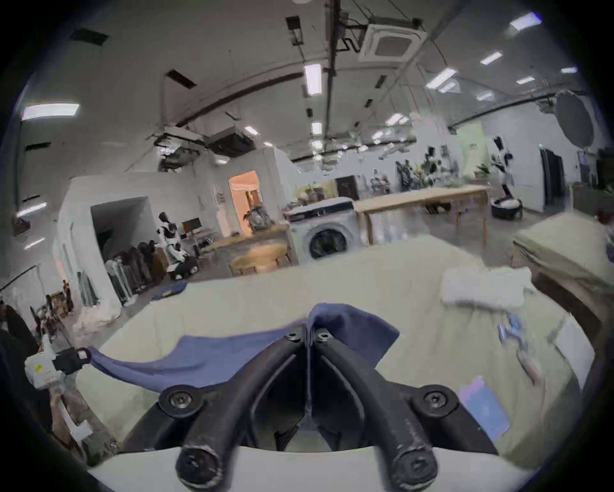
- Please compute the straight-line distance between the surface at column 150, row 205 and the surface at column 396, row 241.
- It comes to 5.77m.
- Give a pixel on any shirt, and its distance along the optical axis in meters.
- column 216, row 356, 0.47m
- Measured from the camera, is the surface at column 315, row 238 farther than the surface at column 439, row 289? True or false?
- True
